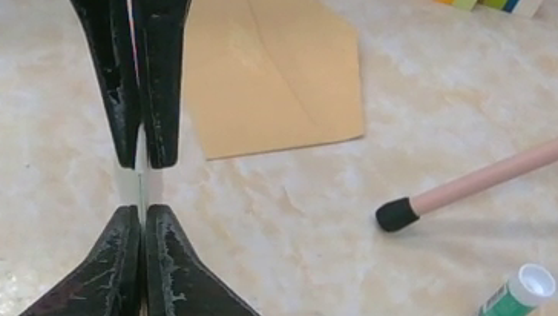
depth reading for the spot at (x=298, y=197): 19.1 in
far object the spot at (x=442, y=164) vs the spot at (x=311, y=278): the spot at (x=442, y=164)
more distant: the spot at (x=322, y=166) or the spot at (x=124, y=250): the spot at (x=322, y=166)
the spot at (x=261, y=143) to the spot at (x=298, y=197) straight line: 2.0 in
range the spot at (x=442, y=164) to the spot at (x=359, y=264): 4.8 in
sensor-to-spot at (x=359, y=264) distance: 18.2 in
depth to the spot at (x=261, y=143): 19.9 in
